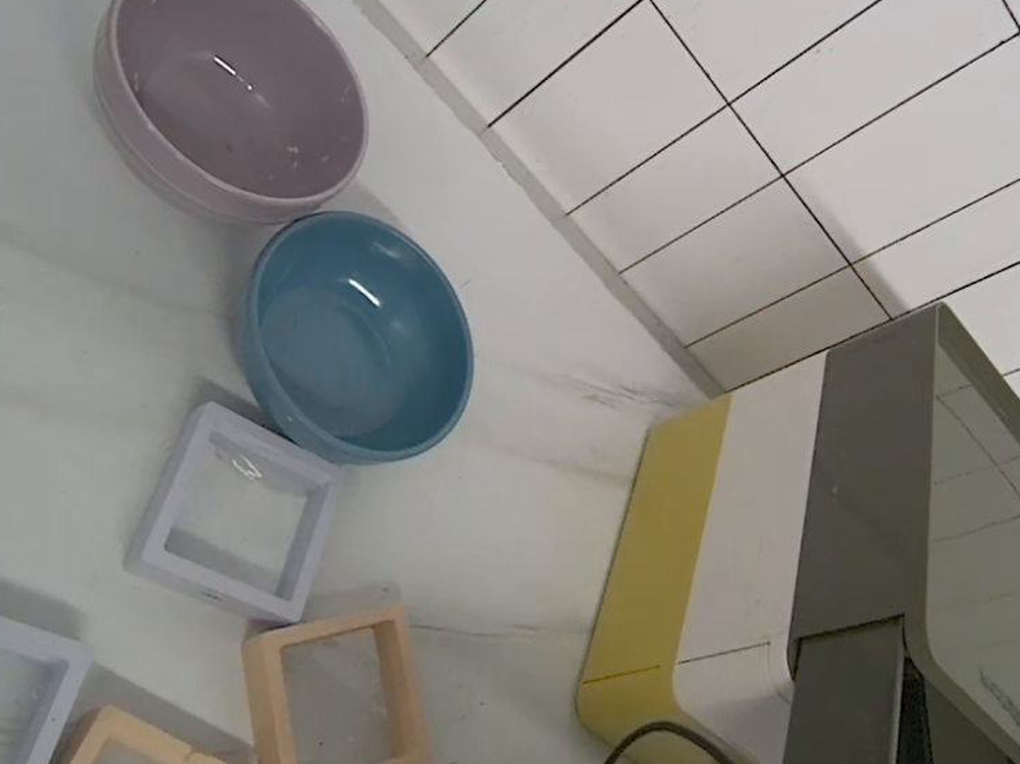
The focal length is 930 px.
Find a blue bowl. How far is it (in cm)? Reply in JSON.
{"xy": [354, 328], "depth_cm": 48.5}
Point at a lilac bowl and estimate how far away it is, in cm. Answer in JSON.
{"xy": [235, 109], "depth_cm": 45.7}
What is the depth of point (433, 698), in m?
0.456
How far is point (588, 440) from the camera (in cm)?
60.5
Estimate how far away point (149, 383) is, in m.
0.405
